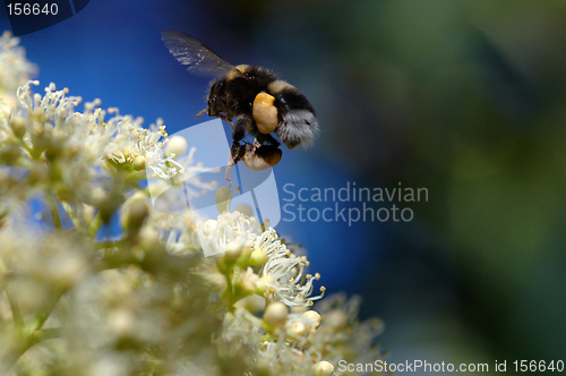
How far into the scene is the bumblebee, counting from the camera? -> 88 millimeters.
How far into the scene is the spot at <358, 42>, counting from the camera? -> 100 millimeters.
How far into the scene is the spot at <333, 41>, counting from the camera? -> 103 millimeters.
